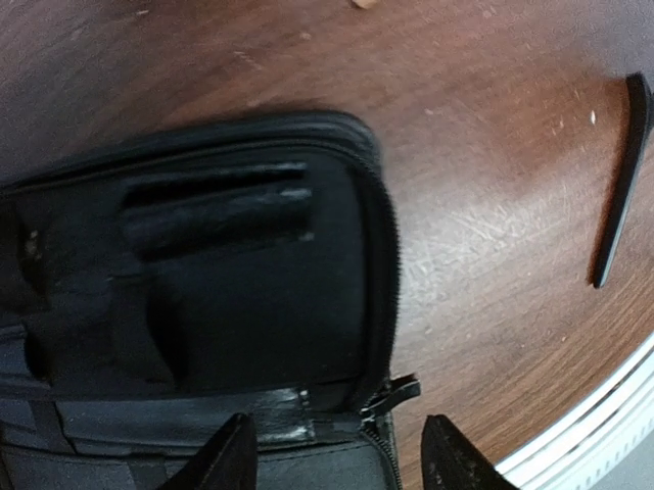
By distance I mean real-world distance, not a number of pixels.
Length of the straight line joining the spot at (302, 382) and the spot at (253, 407)? Use a full sentence.
Taking depth into account, the spot at (302, 382) and the spot at (253, 407) are 24mm apart.
How far away from the viewer does the spot at (271, 179) sit? Use a full sentence.
The distance between the lens and the spot at (271, 179) is 100mm.
At what distance from the camera does the spot at (442, 136) appear? Use a full sentence.
The picture puts the spot at (442, 136) at a depth of 114mm.
Tell me how far into the scene the spot at (81, 381) sits, measured from the camera. Use a full sentence.
The spot at (81, 381) is at a depth of 112mm.
